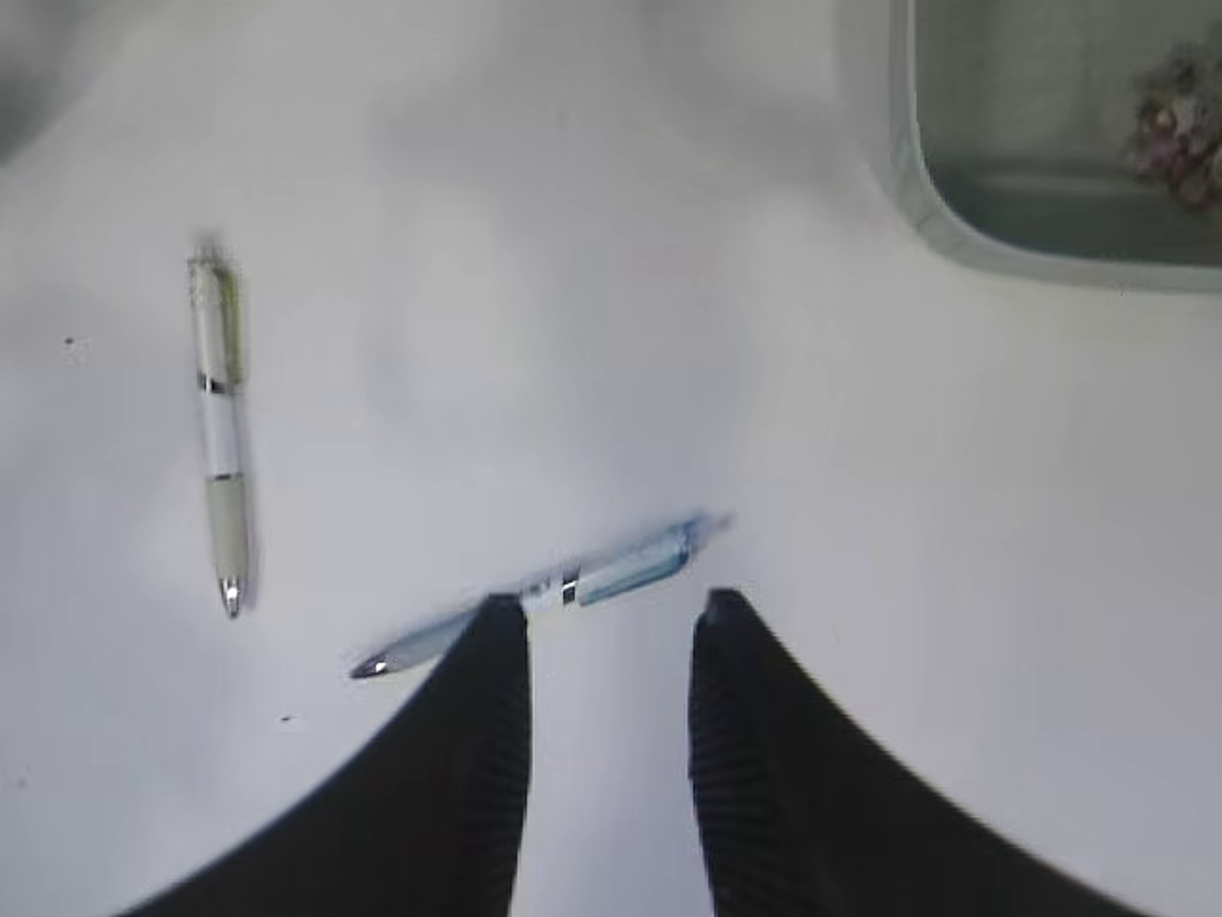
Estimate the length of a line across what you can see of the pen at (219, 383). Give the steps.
Real span ≈ 14.4 cm
Endpoints: (211, 243), (233, 617)
Apparent span = sqrt((233 - 211)^2 + (617 - 243)^2) = 375 px
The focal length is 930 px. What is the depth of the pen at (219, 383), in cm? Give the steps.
Depth = focal length * real span / apparent span = 930 * 14.4 / 375 = 35.7 cm
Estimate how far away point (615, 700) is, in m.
0.344
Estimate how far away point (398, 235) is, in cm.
35.5
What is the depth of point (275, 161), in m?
0.362
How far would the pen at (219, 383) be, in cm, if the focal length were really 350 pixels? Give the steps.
Depth = focal length * real span / apparent span = 350 * 14.4 / 375 = 13.4 cm
